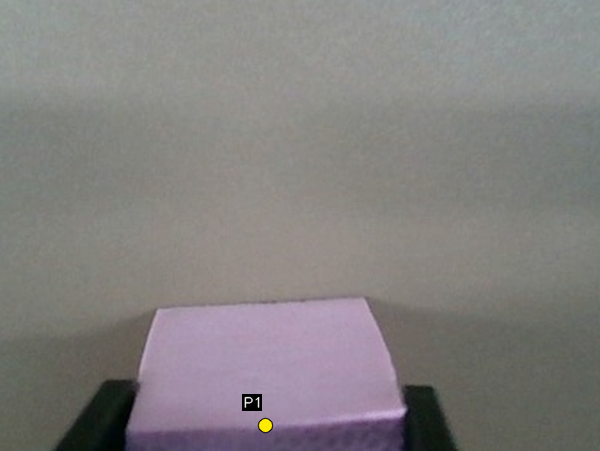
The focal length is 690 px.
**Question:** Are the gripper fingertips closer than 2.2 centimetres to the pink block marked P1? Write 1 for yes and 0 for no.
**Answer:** 0

